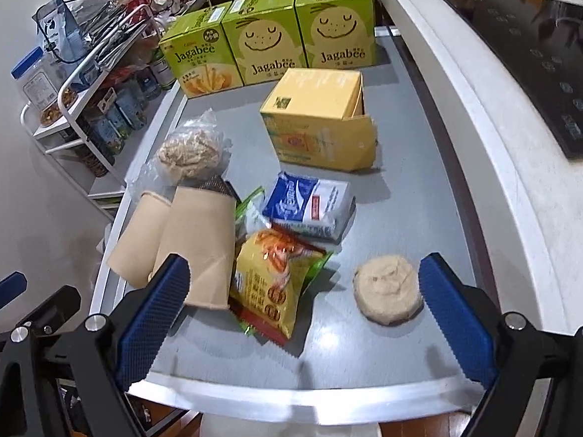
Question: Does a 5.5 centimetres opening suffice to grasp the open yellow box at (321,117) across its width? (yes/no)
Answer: No.

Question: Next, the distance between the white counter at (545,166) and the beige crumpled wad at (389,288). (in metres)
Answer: Approximately 0.138 metres.

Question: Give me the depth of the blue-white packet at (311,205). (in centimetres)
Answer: Approximately 26.3 centimetres.

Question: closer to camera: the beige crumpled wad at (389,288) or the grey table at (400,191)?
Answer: The beige crumpled wad.

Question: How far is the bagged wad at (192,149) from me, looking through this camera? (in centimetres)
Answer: Approximately 31.7 centimetres.

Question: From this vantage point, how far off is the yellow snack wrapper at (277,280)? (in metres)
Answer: Approximately 0.200 metres.

